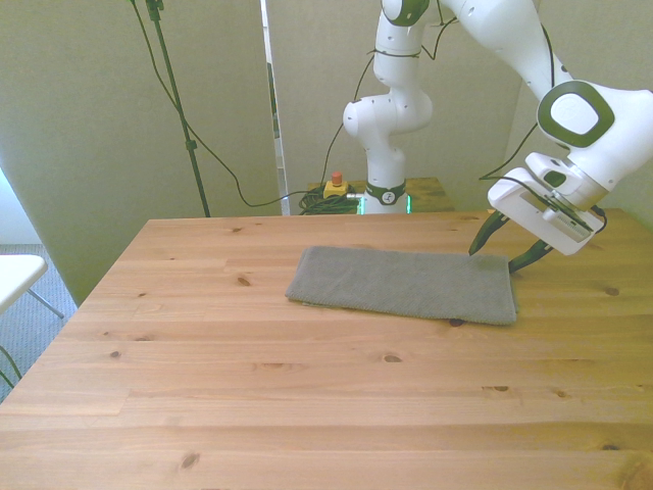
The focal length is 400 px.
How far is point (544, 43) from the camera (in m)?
0.716
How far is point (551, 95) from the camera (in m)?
0.629
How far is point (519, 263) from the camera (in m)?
0.743
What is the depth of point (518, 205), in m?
0.669
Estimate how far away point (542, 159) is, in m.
0.638
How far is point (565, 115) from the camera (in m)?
0.613
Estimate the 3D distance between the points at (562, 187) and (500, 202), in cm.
9.1
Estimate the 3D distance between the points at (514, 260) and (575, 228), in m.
0.116
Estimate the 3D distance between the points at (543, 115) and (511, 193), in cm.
12.9
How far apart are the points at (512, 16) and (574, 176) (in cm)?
28.6
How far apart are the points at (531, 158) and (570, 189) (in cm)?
7.6
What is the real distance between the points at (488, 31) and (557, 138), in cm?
22.3
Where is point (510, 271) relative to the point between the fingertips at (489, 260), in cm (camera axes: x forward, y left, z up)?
-0.4, -3.9, -1.9
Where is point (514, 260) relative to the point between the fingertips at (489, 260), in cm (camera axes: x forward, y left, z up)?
-0.1, -4.8, 0.0
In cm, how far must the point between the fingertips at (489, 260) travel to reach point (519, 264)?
5.3
